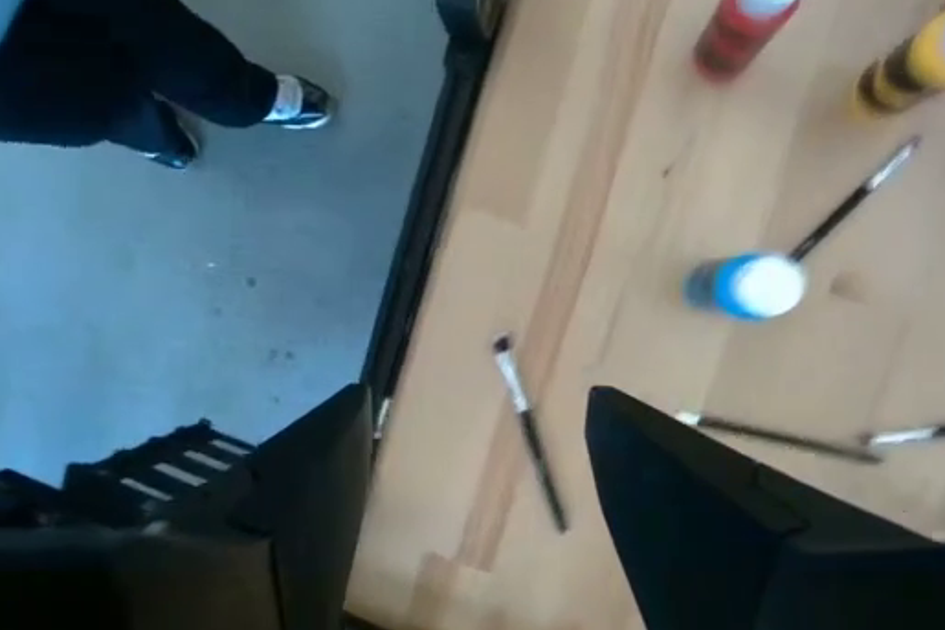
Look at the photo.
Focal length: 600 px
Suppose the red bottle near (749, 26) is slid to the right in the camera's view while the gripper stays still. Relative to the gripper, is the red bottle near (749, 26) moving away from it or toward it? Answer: away from it
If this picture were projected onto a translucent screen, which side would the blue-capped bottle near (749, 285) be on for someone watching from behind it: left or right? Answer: left
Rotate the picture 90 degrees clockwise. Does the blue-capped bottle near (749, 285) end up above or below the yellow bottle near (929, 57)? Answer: above
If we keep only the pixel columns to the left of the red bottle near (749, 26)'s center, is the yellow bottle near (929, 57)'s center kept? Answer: no
